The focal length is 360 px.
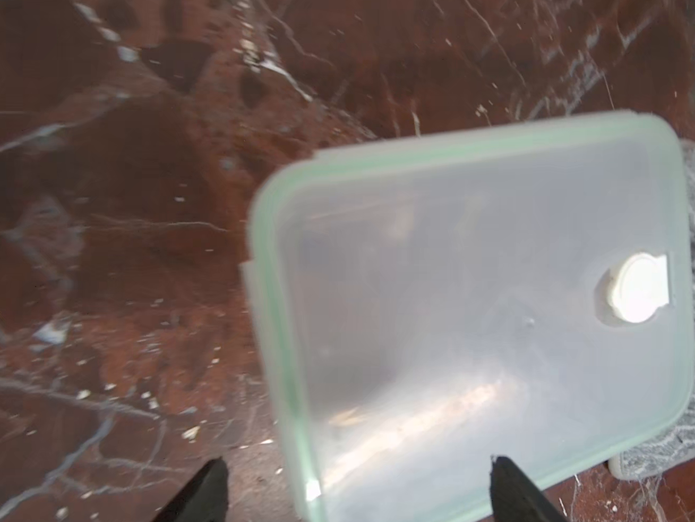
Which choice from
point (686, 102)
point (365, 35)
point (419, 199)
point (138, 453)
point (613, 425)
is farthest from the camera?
point (686, 102)

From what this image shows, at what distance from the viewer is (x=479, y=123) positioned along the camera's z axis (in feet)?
0.703

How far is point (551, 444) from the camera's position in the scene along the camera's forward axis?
5.67 inches

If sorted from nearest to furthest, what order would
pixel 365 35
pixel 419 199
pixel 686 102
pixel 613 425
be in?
1. pixel 419 199
2. pixel 613 425
3. pixel 365 35
4. pixel 686 102

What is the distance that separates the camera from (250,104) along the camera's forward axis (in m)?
0.181

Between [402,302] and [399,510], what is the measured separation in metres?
0.072

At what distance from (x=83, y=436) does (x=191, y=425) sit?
4.6 cm

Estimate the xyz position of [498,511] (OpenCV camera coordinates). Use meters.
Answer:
(0.038, 0.059, 0.086)

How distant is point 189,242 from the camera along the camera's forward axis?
176 mm

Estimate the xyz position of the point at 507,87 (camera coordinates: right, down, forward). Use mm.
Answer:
(98, -99, 219)

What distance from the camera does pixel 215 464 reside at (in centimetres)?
8.9

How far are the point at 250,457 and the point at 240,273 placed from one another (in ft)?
0.299

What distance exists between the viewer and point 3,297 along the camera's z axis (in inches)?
6.23

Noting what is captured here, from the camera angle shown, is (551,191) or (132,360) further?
(132,360)

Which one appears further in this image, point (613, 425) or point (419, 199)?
point (613, 425)

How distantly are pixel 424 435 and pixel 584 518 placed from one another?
0.218m

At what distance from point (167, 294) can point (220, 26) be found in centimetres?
12.3

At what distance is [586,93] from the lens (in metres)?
0.234

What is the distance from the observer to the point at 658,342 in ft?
0.517

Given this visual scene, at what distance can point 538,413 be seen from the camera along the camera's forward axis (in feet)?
0.466

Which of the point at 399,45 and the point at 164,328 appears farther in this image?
the point at 399,45

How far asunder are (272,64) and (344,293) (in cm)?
12.5

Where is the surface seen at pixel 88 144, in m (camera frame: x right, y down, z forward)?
(-0.115, -0.048, 0.165)
